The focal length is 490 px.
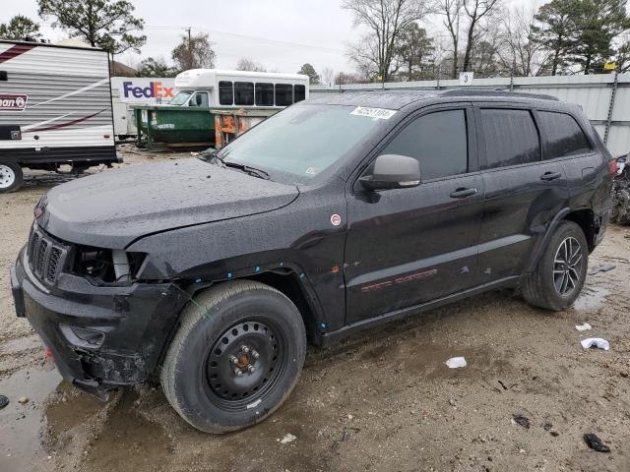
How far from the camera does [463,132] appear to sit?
3492 mm

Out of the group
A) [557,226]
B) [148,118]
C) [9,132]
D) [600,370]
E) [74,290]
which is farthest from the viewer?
[148,118]

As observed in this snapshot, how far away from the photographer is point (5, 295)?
4.47 meters

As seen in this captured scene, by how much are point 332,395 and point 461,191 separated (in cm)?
162

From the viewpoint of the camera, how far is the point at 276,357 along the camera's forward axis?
2834 millimetres

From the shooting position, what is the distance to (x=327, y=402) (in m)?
3.06

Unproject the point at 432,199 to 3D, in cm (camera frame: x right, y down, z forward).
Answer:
(77, -24, 321)

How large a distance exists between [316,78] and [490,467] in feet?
206

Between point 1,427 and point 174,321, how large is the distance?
4.24ft

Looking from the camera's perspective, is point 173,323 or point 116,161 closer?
point 173,323

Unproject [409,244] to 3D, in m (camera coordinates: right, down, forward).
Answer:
(0.61, 0.05, 3.15)

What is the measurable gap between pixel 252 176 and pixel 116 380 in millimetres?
1422

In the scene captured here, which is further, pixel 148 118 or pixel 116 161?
pixel 148 118

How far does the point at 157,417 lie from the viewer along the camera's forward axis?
287 cm

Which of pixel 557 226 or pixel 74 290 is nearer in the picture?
pixel 74 290

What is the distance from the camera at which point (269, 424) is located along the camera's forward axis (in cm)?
285

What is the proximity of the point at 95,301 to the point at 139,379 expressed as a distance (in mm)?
455

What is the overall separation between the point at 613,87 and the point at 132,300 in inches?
497

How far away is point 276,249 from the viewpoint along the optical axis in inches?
102

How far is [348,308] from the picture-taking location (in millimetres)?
2992

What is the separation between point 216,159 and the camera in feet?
12.2

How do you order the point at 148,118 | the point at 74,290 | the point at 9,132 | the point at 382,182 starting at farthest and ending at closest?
the point at 148,118
the point at 9,132
the point at 382,182
the point at 74,290

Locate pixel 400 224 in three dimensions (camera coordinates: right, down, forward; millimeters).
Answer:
(533, -71, 3057)
